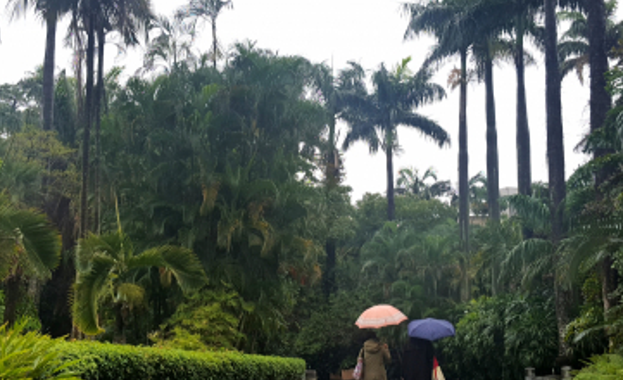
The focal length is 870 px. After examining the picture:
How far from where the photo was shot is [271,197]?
30.1 metres

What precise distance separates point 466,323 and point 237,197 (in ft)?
37.1

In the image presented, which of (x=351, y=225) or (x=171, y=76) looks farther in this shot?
(x=351, y=225)

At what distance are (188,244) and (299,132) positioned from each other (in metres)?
5.84

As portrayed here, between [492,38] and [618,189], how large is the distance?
2200 cm

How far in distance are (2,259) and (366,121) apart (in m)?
42.4

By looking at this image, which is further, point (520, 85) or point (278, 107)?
point (520, 85)

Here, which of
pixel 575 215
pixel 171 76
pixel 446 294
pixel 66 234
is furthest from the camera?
pixel 446 294

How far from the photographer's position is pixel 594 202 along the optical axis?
21.1 meters

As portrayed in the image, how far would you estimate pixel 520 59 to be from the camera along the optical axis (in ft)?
132

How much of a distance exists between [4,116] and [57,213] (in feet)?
38.0

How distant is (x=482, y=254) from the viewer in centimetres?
3611

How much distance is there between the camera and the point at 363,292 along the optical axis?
4907 centimetres

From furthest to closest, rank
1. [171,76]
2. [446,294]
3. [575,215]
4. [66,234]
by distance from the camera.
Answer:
[446,294]
[66,234]
[171,76]
[575,215]

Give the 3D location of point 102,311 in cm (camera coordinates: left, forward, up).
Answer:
(575, 2487, -335)

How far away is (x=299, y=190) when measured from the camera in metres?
31.3

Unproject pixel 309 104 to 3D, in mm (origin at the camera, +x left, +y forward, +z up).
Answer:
(57, 31952, 3129)

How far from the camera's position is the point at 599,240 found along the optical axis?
66.1 ft

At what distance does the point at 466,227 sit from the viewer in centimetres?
4702

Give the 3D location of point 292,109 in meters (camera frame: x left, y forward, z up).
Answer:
(0.67, 31.24, 2.87)

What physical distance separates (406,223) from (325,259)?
5612 mm

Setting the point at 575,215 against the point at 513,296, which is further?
the point at 513,296

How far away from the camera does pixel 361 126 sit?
196 ft
